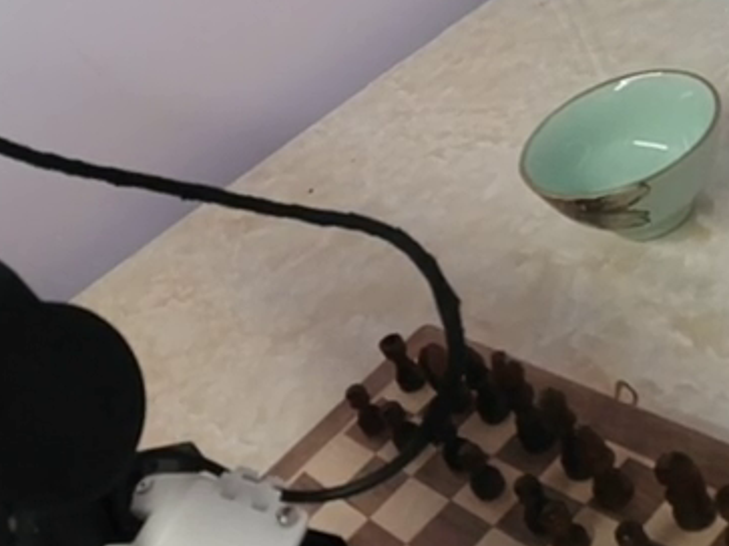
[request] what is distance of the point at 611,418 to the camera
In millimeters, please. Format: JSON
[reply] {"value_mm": 467}
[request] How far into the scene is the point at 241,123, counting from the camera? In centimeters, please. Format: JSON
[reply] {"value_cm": 98.4}
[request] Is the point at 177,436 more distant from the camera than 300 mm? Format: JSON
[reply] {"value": true}
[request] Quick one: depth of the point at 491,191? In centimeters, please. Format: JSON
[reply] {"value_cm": 71.6}
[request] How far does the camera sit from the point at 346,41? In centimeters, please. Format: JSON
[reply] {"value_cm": 100.3}
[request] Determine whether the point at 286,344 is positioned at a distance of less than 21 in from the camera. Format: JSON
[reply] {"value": false}
